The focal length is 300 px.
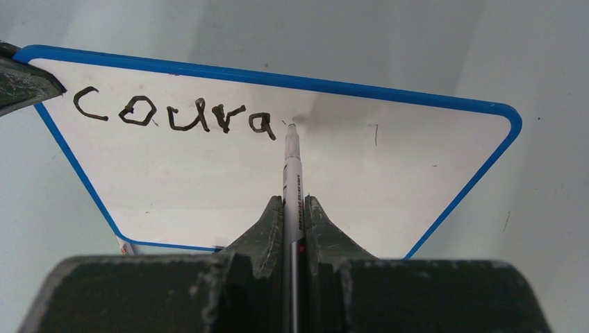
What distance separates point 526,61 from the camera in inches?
14.11

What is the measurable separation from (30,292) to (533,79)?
626 millimetres

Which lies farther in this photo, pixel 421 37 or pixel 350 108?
pixel 421 37

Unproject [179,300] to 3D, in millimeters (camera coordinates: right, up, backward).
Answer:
(-13, -14, -32)

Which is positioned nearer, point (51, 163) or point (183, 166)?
point (183, 166)

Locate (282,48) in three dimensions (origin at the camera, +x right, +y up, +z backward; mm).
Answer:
(-17, 139, -346)

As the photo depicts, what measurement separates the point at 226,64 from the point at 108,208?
0.638 ft

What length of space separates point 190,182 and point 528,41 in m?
0.420

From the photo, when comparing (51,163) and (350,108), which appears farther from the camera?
(51,163)

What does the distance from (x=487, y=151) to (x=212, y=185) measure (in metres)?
0.198

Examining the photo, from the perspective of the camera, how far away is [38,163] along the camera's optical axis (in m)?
0.326

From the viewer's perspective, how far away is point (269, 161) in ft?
0.699

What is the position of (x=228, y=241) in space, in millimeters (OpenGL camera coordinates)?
(-67, -72, -295)

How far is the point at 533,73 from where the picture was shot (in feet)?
1.176

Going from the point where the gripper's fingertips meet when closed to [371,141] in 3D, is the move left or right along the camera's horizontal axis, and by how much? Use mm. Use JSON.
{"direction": "right", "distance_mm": 49}

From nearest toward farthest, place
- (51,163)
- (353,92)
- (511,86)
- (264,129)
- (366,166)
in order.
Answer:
1. (353,92)
2. (264,129)
3. (366,166)
4. (51,163)
5. (511,86)

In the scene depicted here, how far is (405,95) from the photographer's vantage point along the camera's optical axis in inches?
6.51

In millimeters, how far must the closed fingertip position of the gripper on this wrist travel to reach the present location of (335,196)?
96

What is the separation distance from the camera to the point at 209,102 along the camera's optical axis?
0.177m

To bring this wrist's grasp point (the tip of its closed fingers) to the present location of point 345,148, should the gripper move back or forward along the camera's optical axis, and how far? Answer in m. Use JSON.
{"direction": "forward", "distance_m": 0.051}

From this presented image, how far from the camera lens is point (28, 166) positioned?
32.5 cm

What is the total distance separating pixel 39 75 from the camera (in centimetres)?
16.1

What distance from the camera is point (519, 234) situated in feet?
1.146

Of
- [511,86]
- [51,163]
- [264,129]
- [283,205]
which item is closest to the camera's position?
[283,205]

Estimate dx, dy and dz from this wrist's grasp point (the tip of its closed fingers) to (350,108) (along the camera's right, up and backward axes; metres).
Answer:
(0.032, 0.052, -0.025)

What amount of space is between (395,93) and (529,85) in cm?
30.3
